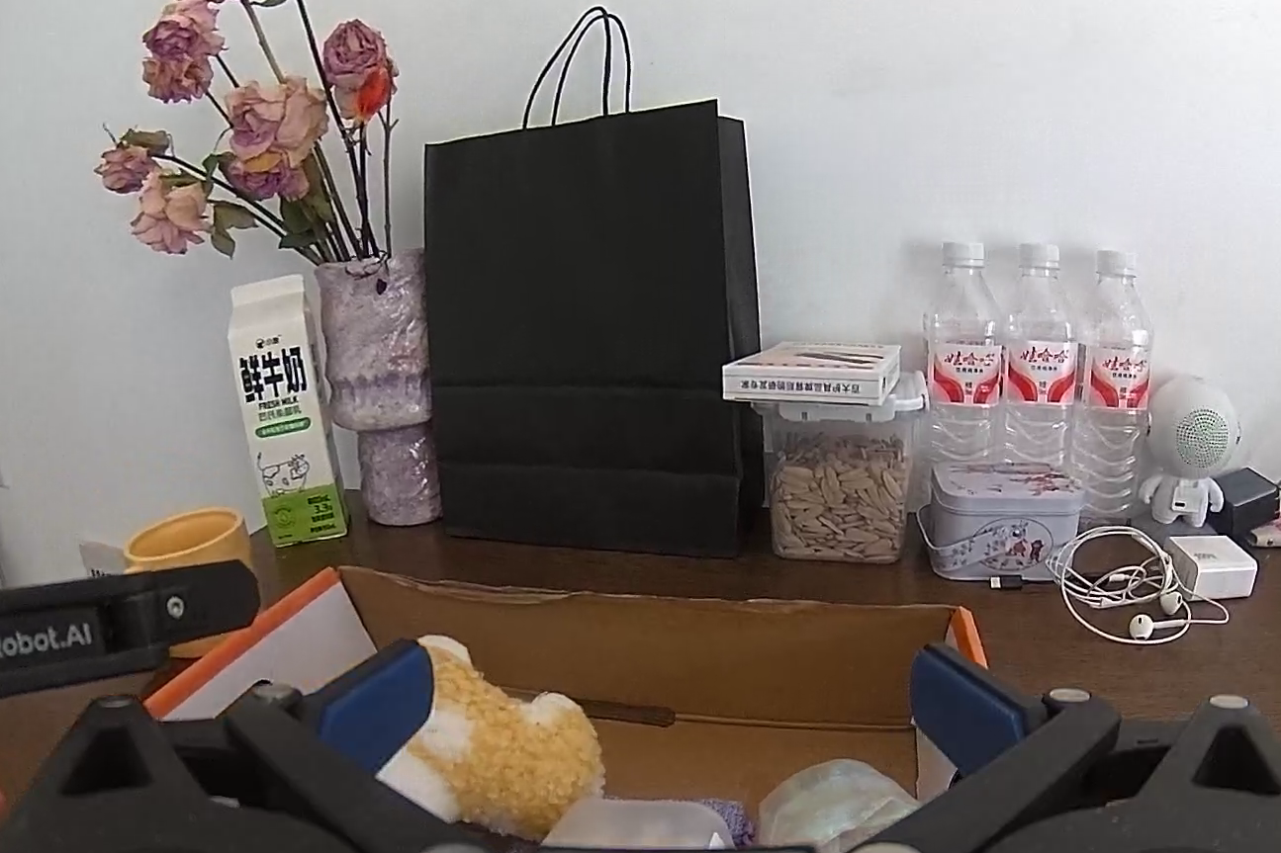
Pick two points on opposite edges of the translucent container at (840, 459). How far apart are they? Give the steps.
Physical size ≈ 10.3 cm
Opposite edges: (769, 484), (914, 465)
Apparent size = √((914 - 769)² + (484 - 465)²) = 146 px
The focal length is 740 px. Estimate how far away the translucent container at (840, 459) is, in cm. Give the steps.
Depth = focal length × physical size / apparent size = 740 × 10.3 / 146 = 52.2 cm
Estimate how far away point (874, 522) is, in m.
0.504
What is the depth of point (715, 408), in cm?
51.4
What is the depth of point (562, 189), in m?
0.509
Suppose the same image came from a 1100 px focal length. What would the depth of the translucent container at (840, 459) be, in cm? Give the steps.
Depth = focal length × physical size / apparent size = 1100 × 10.3 / 146 = 77.6 cm
